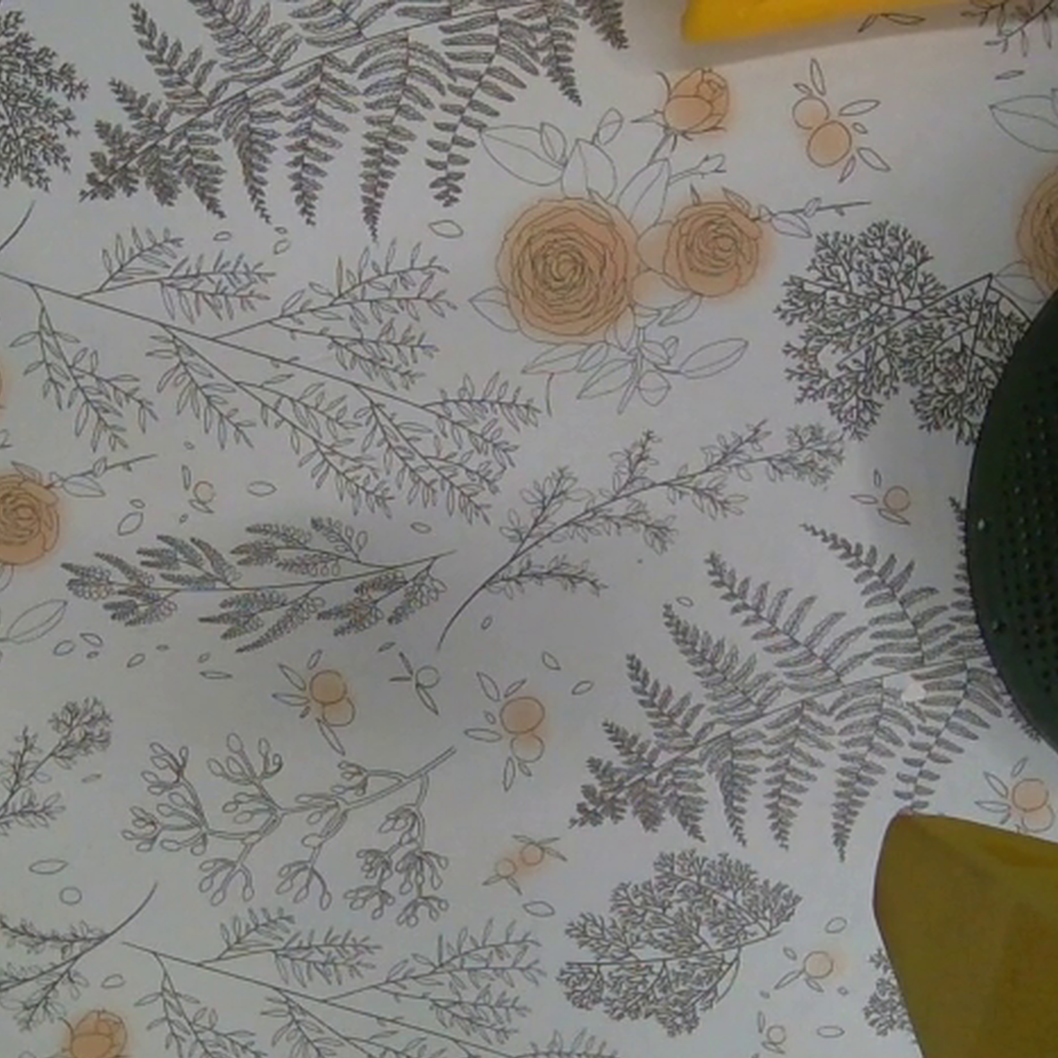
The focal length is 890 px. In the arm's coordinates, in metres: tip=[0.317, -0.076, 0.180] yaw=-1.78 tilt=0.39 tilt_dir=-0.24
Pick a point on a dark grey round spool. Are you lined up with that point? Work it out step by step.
Dark grey round spool: at (1047, 475)
Going straight down, the gripper lands at: (413, 630)
Error right in the image ≈ 0.179 m
Error up in the image ≈ 0.042 m
Image right, in the arm's axes = (cos(yaw), sin(yaw)) = (cos(-1.78), sin(-1.78)) = (-0.208, -0.978)
Image up, in the arm's axes = (-sin(yaw), cos(yaw)) = (0.978, -0.208)
Move = error right · image right + error up · image up = 0.179 · (-0.208, -0.978) + 0.042 · (0.978, -0.208) = (0.004, -0.184) m
Target = tip + move = (0.317, -0.076) + (0.004, -0.184) = (0.321, -0.260) m
Distance to move = √(0.004² + (-0.184)²) = 0.184 m
Lined up (within 0.02 m)? 0.184 ≥ 0.02, so no
